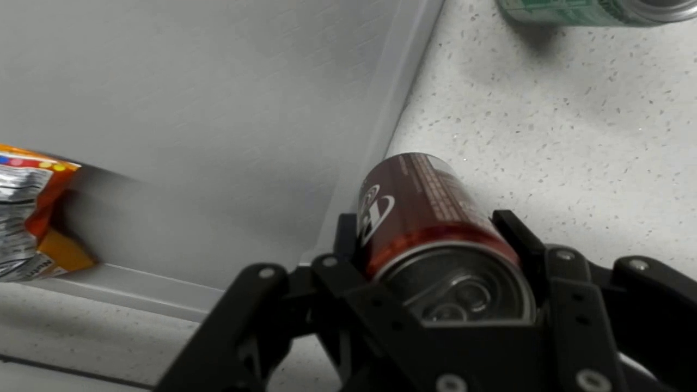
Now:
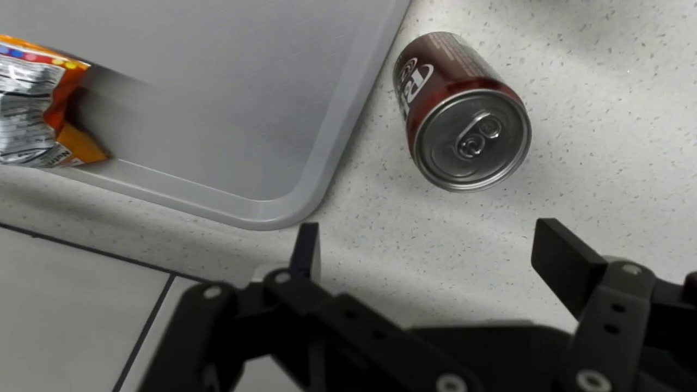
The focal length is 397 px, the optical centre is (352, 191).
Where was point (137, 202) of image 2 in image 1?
[126, 310]
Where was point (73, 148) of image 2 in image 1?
[56, 257]
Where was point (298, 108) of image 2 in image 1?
[303, 193]
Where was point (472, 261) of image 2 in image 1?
hidden
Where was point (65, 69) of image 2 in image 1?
[53, 172]
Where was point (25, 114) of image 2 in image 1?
[4, 223]
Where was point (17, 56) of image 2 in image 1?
[2, 162]
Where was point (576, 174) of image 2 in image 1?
[605, 239]
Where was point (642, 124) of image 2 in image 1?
[664, 182]
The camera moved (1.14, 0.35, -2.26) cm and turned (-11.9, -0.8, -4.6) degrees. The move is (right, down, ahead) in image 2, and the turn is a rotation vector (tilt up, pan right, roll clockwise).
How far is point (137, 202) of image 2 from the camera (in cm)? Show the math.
In image 1: (126, 310)
Lens distortion: small
Without the rotation = (126, 310) rotated by (11.9, 0.8, 4.6) degrees = (136, 207)
Shift in y = 207 - 202 = 5 px, too small to triangulate
Depth ~ 33.4 cm
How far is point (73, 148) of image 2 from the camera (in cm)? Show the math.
In image 1: (56, 257)
Lens distortion: small
Without the rotation = (56, 257) rotated by (11.9, 0.8, 4.6) degrees = (65, 151)
Shift in x = 65 - 73 = -8 px, too small to triangulate
Depth ~ 26.9 cm
